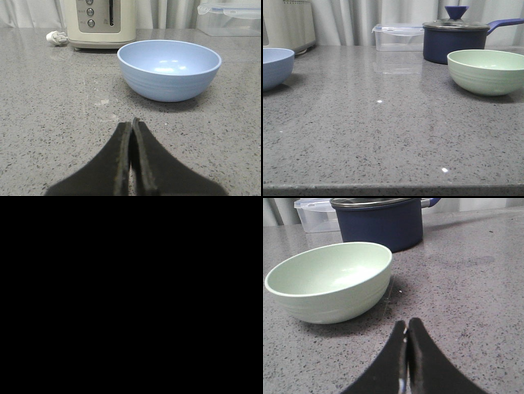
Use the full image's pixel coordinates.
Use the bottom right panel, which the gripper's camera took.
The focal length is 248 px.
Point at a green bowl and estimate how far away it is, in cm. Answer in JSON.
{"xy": [330, 281], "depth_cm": 33.3}
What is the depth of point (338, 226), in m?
0.60
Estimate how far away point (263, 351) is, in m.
0.24
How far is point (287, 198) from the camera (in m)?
0.72
